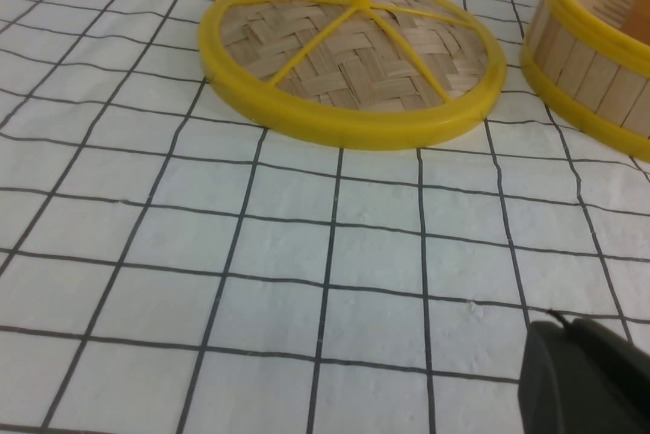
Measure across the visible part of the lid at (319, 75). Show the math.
Physical size ≈ 20.7 cm
Edges: (206, 75), (505, 75)
Apparent size = 505 - 206 = 299 px
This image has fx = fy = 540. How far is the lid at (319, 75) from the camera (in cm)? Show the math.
Distance from the camera = focal length * physical size / apparent size = 540 * 20.7 / 299 = 37.4 cm
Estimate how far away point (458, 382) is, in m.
0.229
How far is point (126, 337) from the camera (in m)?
0.225
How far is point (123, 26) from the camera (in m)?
0.395
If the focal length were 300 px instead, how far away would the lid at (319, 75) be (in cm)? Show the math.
Distance from the camera = focal length * physical size / apparent size = 300 * 20.7 / 299 = 20.8 cm
